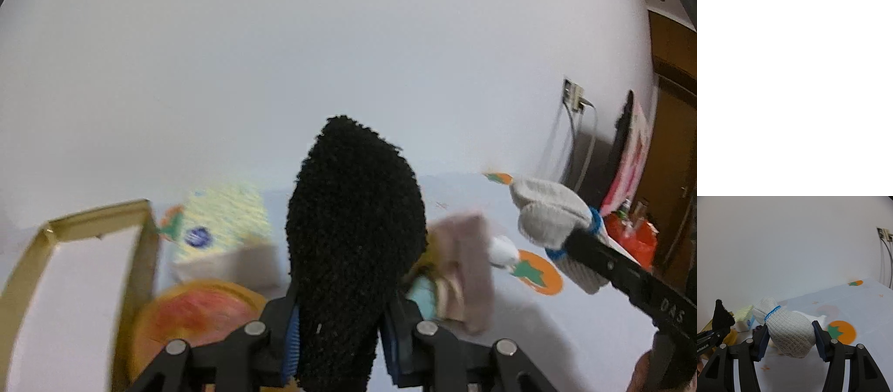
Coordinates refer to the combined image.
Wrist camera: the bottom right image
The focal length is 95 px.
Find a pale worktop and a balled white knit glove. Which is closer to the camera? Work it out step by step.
Pale worktop: pixel (866, 303), depth ≈ 27.5 cm
Balled white knit glove: pixel (790, 330), depth ≈ 9.9 cm
Compare the depths: 9.9 < 27.5
Answer: balled white knit glove
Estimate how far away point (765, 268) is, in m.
0.453
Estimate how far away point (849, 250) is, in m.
0.393
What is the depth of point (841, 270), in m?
0.445
